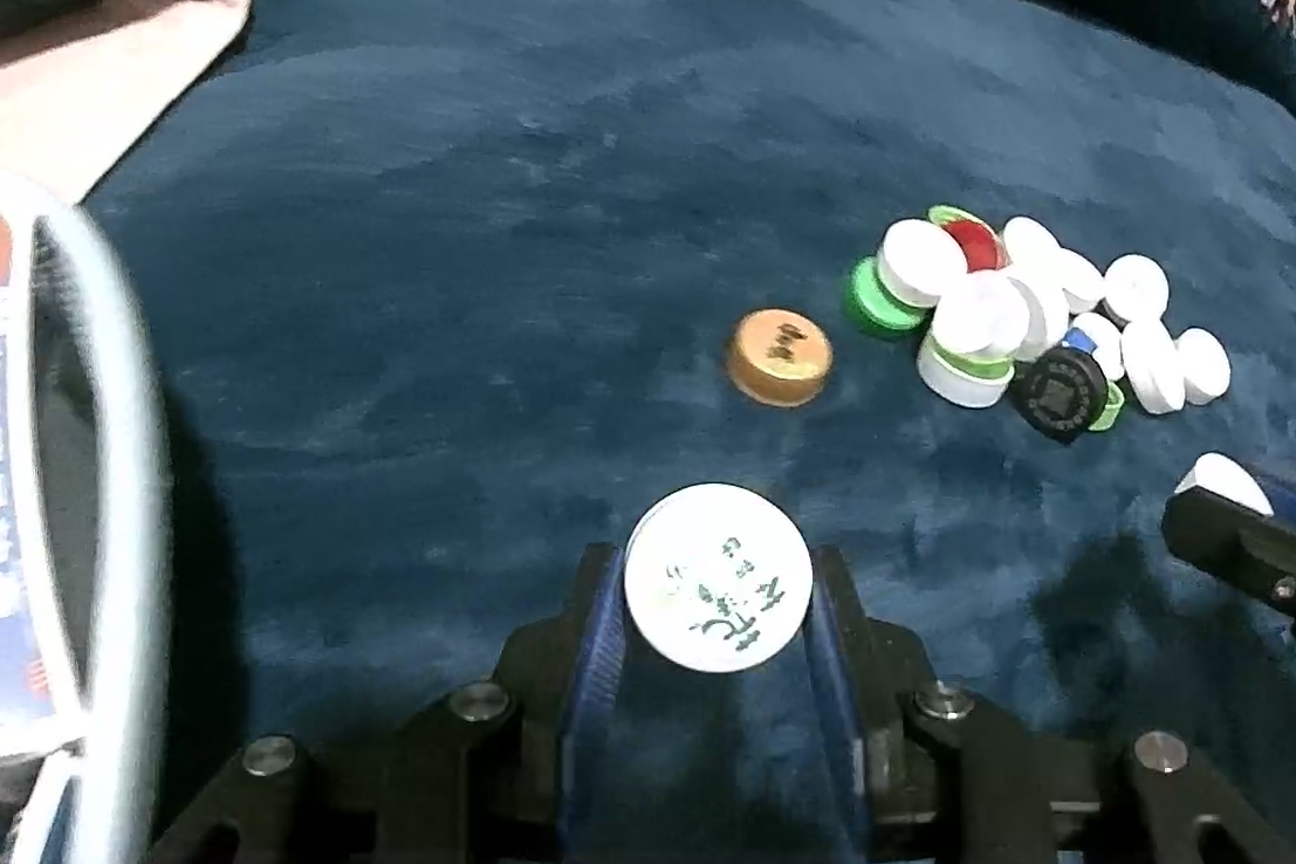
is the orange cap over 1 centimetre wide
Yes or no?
yes
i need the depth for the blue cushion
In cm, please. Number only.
24.5
